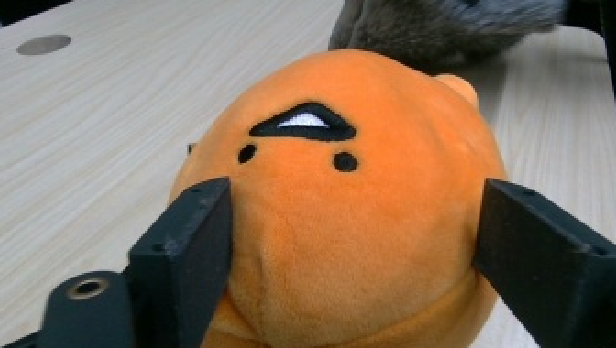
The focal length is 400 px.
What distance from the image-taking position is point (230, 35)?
413 millimetres

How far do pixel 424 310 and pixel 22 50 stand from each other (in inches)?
18.49

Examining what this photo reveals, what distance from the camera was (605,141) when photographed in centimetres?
26.5

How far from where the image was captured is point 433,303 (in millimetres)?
86

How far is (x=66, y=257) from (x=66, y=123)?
13.5 centimetres

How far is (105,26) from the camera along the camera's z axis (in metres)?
0.443

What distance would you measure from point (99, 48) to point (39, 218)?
9.15 inches

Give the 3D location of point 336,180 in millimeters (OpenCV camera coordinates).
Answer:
(6, 1, 88)

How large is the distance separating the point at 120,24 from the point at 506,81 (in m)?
0.401

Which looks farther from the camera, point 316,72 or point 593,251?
point 316,72

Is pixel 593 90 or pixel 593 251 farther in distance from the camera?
pixel 593 90

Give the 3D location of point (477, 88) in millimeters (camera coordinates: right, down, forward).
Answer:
(139, -70, 321)

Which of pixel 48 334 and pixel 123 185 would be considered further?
pixel 123 185

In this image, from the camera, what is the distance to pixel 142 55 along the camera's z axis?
15.17 inches

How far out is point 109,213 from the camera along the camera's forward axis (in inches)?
9.11

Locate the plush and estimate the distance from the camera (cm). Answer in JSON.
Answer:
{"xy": [345, 224], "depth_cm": 8.4}

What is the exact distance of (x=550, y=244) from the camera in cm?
7.1

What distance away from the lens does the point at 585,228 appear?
0.070 m
